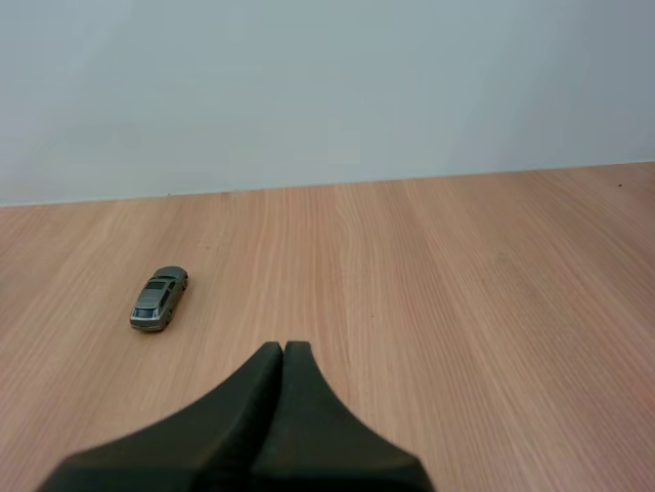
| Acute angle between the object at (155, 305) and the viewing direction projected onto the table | 6 degrees |
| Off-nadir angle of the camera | 55 degrees |
